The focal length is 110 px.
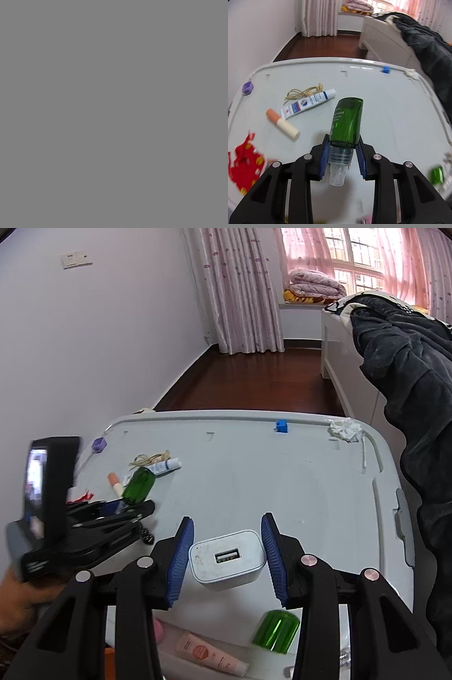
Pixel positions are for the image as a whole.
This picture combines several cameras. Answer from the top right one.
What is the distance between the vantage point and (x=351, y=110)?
3.54 inches

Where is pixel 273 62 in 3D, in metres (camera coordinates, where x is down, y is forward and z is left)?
(-0.163, 0.276, 0.223)

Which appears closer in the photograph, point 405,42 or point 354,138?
point 354,138

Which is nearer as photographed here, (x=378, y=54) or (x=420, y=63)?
(x=420, y=63)

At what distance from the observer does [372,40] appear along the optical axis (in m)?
0.821

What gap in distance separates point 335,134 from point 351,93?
0.153m

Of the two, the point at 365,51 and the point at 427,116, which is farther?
the point at 365,51

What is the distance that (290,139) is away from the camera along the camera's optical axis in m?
0.162

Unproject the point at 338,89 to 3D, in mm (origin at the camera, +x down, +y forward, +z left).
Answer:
(-49, 231, 4)

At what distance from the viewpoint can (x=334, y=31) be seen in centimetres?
136.5

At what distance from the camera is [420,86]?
278 mm

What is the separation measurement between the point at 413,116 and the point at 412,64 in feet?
1.290

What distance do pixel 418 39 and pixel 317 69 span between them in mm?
470

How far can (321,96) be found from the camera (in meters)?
0.201

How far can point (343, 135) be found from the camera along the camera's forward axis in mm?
87

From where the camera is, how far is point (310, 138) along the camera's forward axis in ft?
0.549

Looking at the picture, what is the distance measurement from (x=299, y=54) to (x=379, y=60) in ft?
2.945

